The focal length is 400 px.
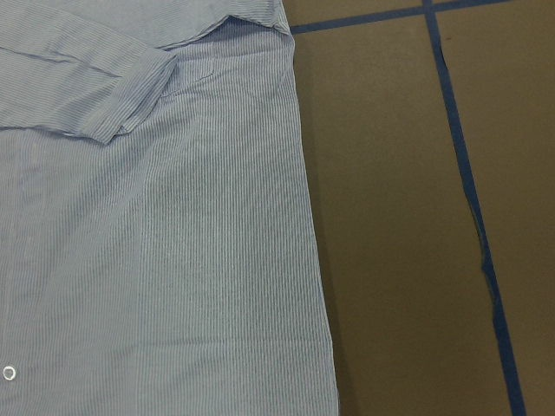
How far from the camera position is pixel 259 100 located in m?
0.386

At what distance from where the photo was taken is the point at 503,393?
0.964 ft

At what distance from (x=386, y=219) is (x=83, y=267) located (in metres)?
0.269

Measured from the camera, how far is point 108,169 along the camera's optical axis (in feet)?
1.253

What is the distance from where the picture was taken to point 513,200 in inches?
13.06

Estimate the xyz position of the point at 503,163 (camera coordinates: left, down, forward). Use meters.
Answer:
(-0.192, -0.037, 0.342)

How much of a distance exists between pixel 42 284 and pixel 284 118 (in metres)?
0.266

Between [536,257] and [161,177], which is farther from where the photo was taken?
[161,177]

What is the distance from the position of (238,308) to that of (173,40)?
282 mm

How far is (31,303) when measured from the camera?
353 millimetres

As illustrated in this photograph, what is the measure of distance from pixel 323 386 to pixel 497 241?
181 mm

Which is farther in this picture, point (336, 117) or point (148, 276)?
point (336, 117)

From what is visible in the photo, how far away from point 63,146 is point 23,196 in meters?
0.061

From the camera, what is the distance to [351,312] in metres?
0.324

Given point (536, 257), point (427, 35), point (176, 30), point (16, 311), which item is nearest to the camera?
point (536, 257)

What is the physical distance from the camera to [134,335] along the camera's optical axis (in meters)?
0.334

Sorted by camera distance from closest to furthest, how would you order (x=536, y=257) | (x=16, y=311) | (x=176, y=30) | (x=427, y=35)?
(x=536, y=257) < (x=16, y=311) < (x=427, y=35) < (x=176, y=30)

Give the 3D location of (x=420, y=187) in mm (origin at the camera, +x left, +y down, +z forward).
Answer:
(-122, -16, 345)

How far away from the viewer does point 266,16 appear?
40.4cm

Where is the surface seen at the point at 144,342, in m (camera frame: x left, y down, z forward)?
(0.112, 0.113, 0.334)

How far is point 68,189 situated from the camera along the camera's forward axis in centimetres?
38.2

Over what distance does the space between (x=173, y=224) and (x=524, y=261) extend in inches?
11.59
